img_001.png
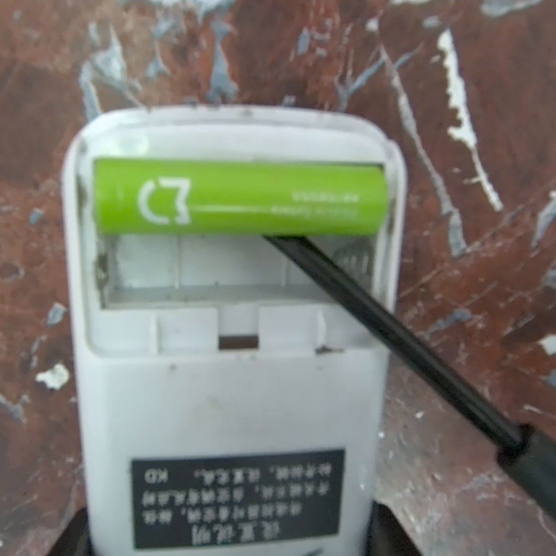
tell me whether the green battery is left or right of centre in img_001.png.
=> left
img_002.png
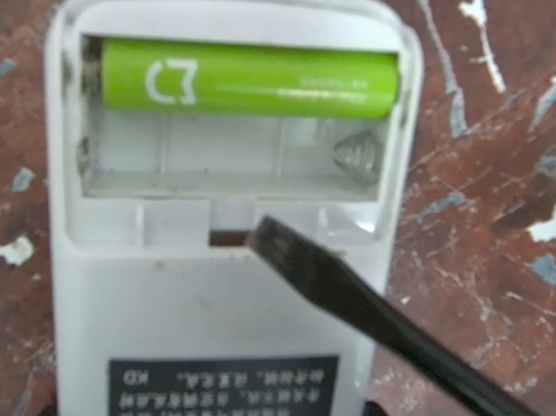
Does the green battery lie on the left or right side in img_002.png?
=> left
